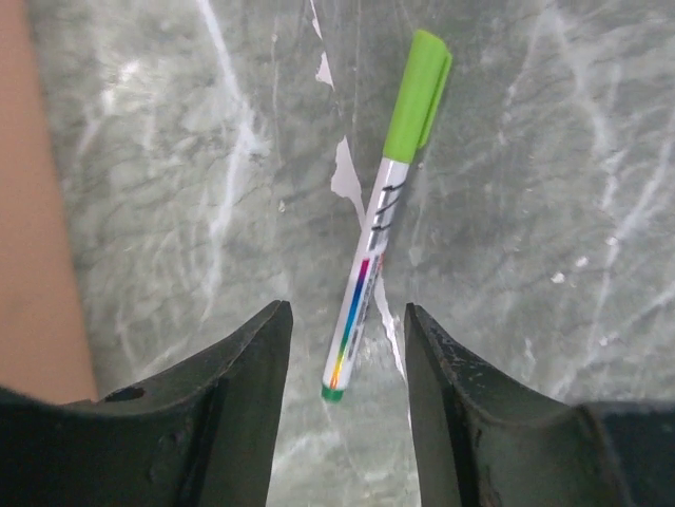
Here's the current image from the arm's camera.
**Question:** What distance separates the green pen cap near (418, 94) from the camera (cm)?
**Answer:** 14.9 centimeters

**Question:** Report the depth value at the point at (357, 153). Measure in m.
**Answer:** 0.167 meters

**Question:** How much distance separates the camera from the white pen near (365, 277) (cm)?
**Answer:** 17.1 centimeters

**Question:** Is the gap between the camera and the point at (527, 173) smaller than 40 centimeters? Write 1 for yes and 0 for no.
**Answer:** 1

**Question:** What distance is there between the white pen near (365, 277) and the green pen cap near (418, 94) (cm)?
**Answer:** 6.7 centimeters

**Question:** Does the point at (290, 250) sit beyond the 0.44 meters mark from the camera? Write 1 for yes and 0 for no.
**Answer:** 0

